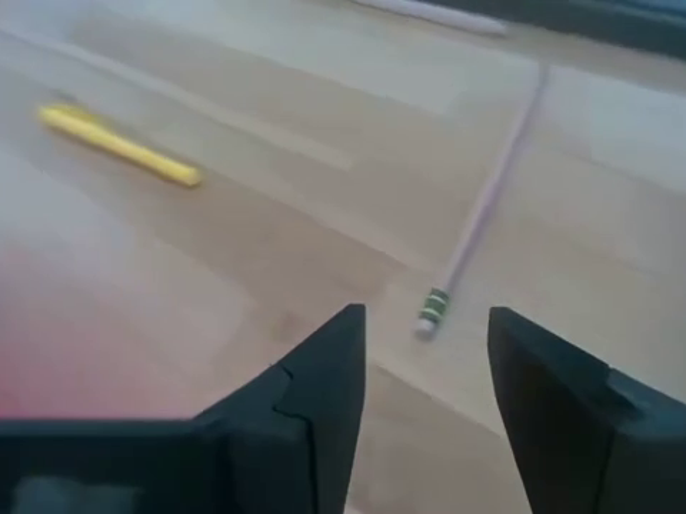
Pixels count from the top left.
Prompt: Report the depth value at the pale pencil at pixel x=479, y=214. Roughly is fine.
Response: About 0.22 meters.

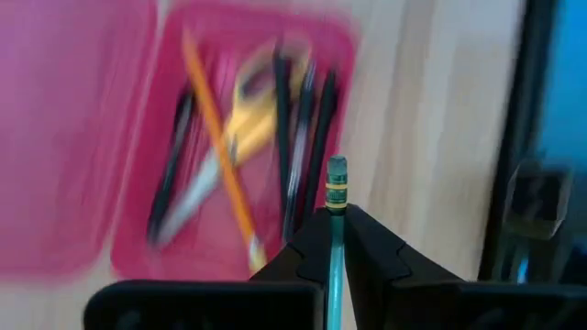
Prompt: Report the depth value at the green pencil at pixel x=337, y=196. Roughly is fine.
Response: About 0.10 meters.

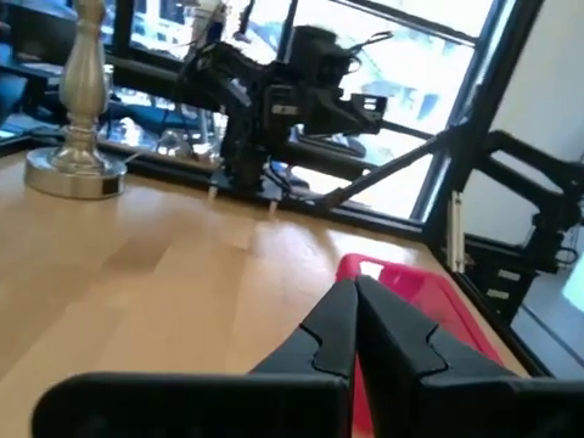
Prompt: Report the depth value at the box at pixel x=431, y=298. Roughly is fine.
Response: About 0.44 meters.

